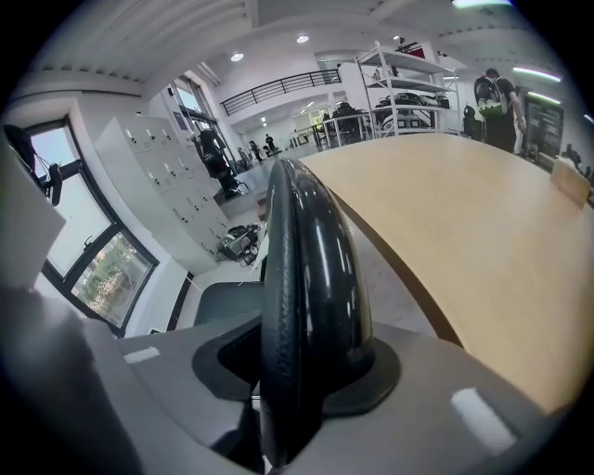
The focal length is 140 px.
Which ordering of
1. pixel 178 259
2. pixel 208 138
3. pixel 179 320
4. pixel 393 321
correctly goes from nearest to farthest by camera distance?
pixel 393 321, pixel 179 320, pixel 178 259, pixel 208 138

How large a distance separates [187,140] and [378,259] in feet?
12.247

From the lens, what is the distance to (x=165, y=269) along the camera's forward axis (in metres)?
1.199

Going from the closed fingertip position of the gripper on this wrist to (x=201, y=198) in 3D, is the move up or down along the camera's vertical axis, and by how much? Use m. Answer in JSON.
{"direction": "up", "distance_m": 0.586}

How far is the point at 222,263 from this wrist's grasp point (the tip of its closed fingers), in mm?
1689

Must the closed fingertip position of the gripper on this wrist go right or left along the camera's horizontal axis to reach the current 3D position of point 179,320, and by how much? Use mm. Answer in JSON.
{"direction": "left", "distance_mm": 1185}

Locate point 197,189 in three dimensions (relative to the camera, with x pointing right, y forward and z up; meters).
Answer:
(-1.248, 1.515, 0.631)

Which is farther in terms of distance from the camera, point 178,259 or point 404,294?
point 178,259

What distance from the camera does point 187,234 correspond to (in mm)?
1201

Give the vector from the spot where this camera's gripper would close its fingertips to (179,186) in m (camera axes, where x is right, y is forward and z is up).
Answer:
(-1.248, 1.107, 0.622)

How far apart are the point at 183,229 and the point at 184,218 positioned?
0.122 metres

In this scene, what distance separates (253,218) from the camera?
2137 millimetres

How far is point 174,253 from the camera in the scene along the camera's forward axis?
1278 mm

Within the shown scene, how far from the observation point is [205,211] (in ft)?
5.196

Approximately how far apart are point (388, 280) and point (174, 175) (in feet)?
7.158

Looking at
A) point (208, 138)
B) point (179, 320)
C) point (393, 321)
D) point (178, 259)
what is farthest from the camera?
point (208, 138)

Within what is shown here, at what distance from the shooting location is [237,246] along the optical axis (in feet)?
4.483

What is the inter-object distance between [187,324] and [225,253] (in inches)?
32.27

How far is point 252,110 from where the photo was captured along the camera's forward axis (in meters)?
3.816

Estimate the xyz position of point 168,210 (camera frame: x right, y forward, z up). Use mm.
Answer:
(-1172, 1021, 271)

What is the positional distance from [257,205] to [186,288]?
173.4cm

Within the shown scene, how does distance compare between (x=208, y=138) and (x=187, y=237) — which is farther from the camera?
(x=208, y=138)

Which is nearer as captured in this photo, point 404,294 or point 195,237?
point 404,294

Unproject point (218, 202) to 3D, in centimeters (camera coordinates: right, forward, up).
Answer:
(-149.0, 246.8, 71.0)

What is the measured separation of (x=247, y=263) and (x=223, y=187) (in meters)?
1.903

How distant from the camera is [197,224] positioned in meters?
1.373

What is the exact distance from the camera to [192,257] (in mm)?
1366
